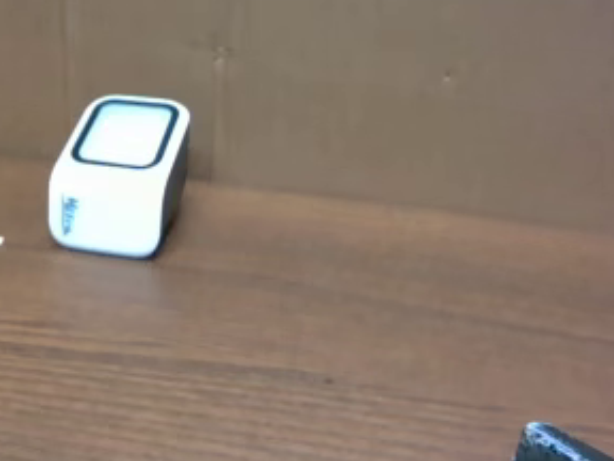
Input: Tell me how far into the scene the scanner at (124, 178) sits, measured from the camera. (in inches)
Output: Its depth is about 19.3 in.
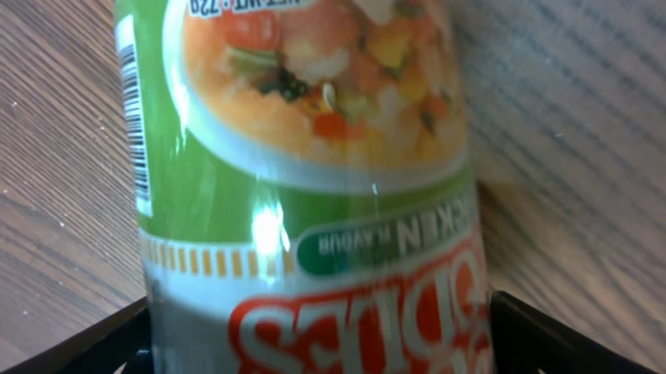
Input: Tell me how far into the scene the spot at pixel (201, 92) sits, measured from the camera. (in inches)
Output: Its depth is about 2.3 in.
